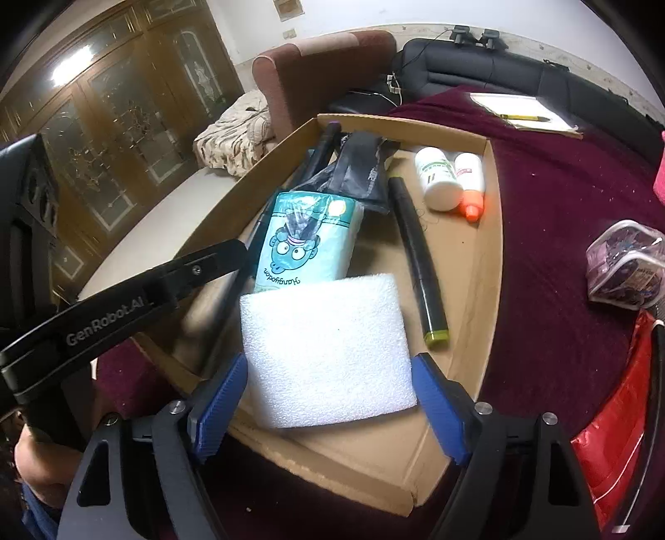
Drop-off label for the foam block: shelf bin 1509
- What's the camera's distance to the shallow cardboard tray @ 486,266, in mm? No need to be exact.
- 131 mm
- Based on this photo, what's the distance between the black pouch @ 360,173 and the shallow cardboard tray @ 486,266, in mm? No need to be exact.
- 104 mm
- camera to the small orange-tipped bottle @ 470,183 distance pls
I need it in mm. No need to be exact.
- 170 mm
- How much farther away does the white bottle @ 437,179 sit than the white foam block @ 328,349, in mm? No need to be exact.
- 49 mm
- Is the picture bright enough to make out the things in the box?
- Yes, the scene is well lit and the items in the box are easy to see.
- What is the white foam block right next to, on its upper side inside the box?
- It is next to a teal packet with a blue cartoon face on it.
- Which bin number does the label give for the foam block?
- The label gives shelf bin 1509.
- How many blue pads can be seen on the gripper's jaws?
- Two
